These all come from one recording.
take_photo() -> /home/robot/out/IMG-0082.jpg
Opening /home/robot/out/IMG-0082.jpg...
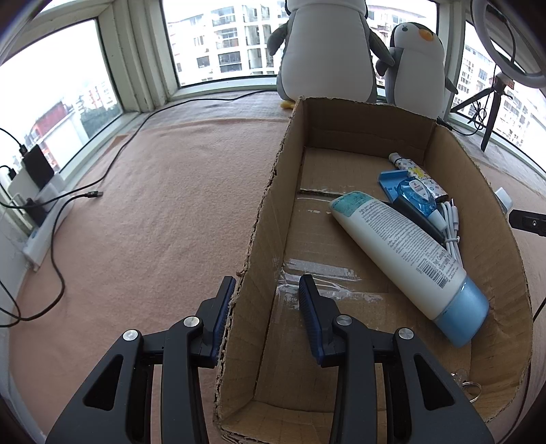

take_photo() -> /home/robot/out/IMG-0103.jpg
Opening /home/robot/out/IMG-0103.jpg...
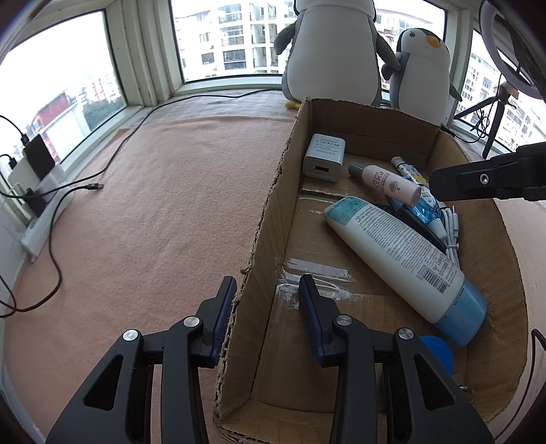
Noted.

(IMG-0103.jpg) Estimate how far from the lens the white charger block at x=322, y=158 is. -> 16.9 cm
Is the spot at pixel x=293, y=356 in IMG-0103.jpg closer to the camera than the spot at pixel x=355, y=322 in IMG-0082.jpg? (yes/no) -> no
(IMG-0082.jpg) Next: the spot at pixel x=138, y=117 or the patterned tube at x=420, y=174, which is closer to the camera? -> the patterned tube at x=420, y=174
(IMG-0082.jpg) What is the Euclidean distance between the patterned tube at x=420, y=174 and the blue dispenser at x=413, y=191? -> 4.4 cm
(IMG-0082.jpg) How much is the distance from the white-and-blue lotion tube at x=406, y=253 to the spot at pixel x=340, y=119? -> 15.7 cm
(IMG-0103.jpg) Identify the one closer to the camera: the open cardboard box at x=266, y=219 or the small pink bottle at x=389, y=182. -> the open cardboard box
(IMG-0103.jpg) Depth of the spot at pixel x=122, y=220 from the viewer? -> 17.9 cm
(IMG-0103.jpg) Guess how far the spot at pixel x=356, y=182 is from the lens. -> 18.5 cm
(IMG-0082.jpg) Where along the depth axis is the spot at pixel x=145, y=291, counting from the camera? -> 13.8 cm
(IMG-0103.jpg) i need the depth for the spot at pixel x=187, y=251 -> 15.5 cm
